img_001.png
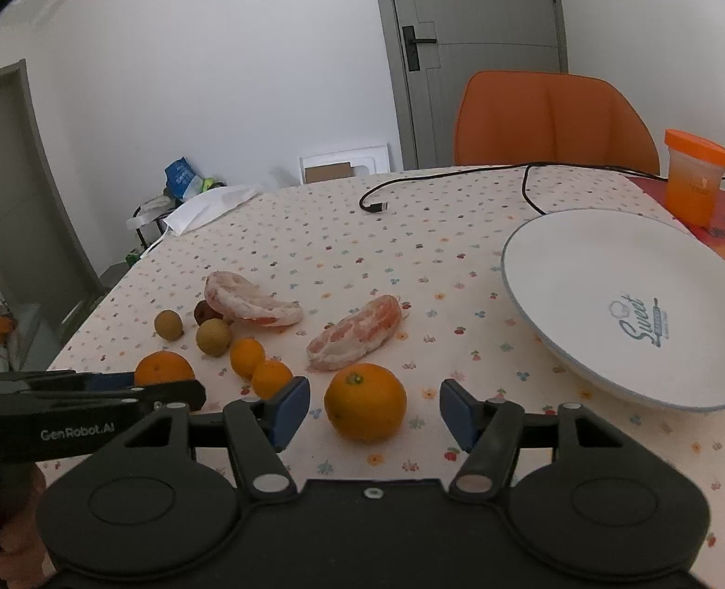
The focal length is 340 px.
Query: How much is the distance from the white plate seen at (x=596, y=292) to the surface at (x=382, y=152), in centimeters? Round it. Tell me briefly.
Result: 154 cm
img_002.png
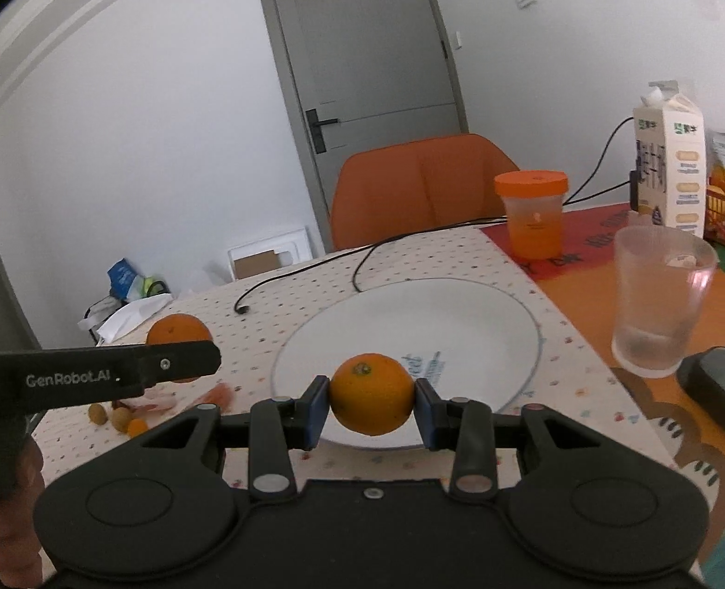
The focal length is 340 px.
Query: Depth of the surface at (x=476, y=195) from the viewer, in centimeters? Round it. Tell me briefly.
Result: Roughly 75 cm from the viewpoint.
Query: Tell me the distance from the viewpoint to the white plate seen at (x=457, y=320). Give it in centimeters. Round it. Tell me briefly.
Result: 30 cm from the camera.
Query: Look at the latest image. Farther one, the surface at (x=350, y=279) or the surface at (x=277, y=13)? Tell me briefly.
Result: Farther: the surface at (x=277, y=13)
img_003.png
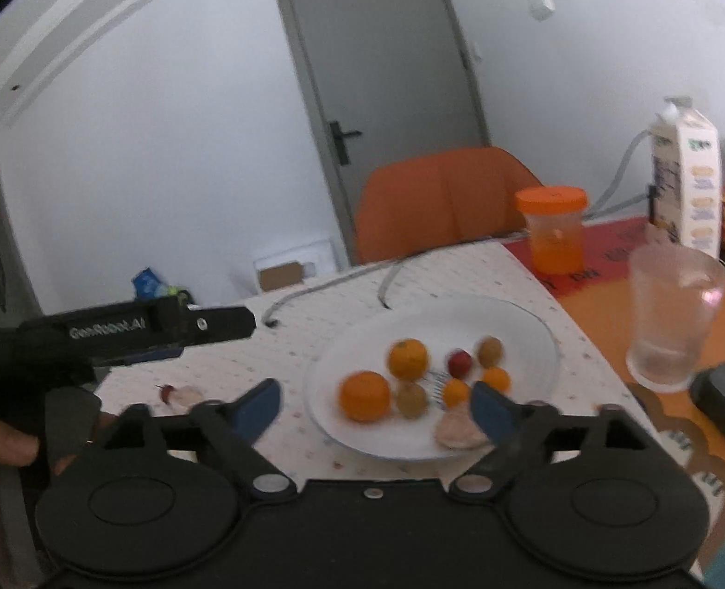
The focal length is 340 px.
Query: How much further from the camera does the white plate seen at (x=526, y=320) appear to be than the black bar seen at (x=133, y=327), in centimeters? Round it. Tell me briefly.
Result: Estimated 16 cm.
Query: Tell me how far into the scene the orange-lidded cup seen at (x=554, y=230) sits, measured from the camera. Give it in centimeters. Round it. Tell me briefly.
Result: 38 cm from the camera.
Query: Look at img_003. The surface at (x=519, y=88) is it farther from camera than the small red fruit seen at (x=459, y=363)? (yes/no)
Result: yes
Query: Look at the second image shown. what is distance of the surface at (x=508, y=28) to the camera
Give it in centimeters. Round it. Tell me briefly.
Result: 86 cm or so.
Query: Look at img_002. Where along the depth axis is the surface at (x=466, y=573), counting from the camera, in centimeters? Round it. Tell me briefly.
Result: Looks like 3 cm.
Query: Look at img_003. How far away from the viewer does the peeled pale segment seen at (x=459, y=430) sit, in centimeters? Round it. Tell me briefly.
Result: That's 19 cm.
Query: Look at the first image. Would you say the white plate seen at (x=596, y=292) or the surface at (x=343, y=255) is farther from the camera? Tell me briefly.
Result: The surface at (x=343, y=255) is the farther one.
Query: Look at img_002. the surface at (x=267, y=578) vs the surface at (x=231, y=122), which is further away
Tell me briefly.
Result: The farther one is the surface at (x=231, y=122).
